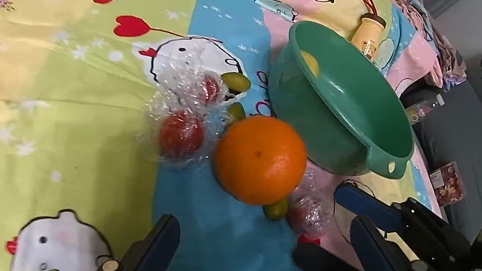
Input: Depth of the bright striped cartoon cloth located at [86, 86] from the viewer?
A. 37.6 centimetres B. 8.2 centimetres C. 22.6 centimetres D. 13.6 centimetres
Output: D
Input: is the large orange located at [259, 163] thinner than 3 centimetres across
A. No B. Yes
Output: A
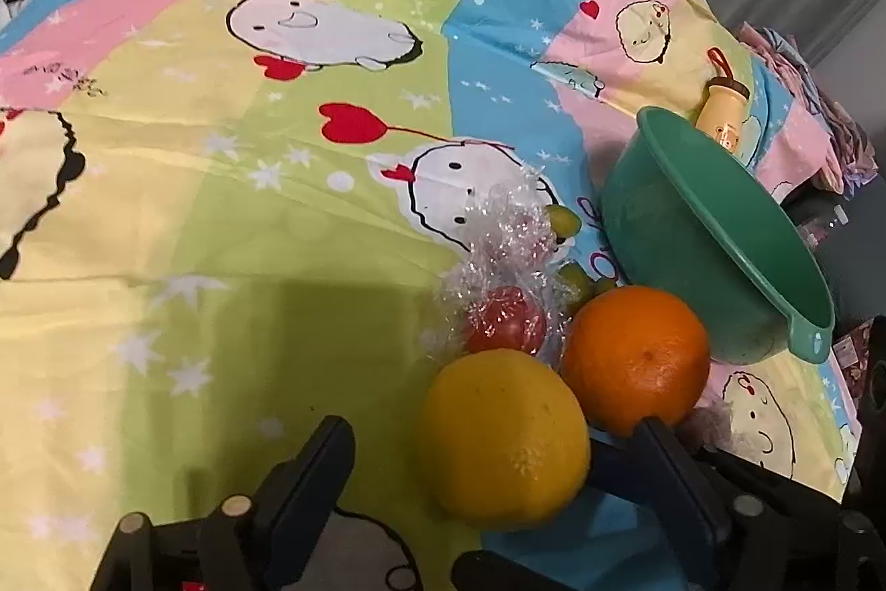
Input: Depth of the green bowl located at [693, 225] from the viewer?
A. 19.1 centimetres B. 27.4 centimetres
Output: A
